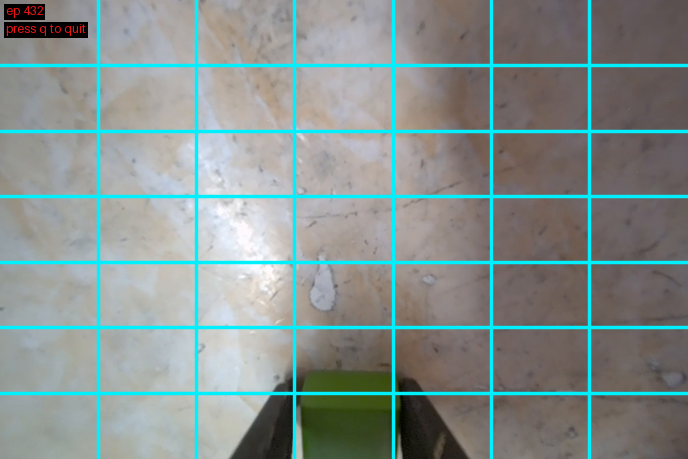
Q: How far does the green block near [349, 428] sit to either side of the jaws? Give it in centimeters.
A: 0.2 right
